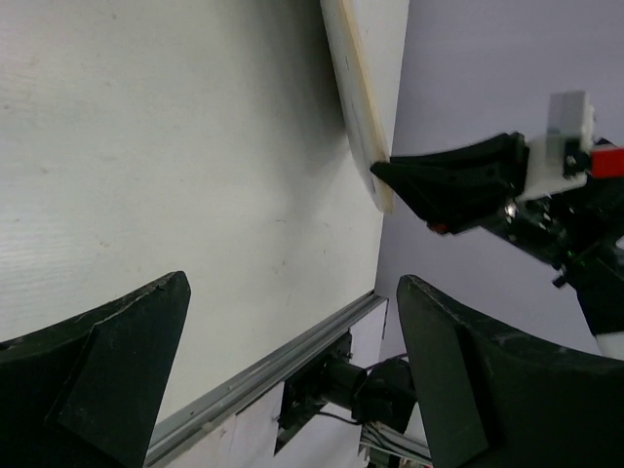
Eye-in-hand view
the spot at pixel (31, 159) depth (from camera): 20 centimeters
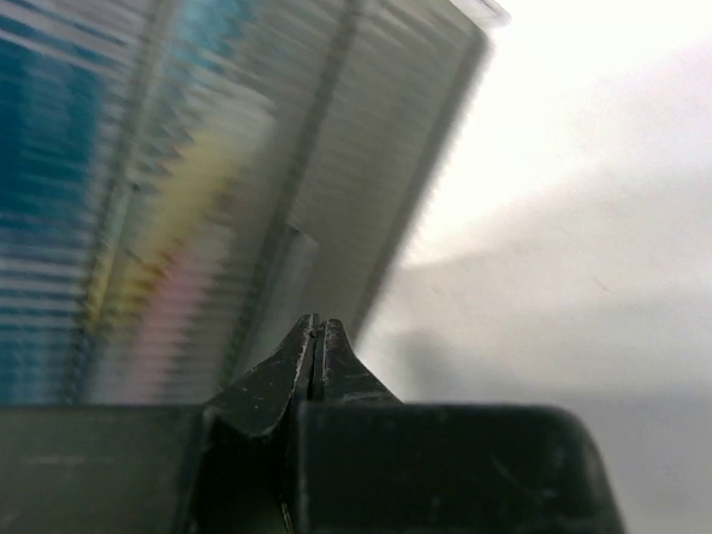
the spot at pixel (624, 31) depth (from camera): 14 centimeters
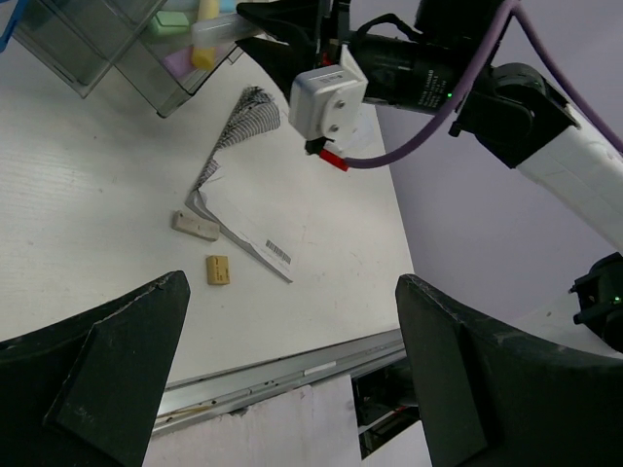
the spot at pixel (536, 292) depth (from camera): 75 centimeters
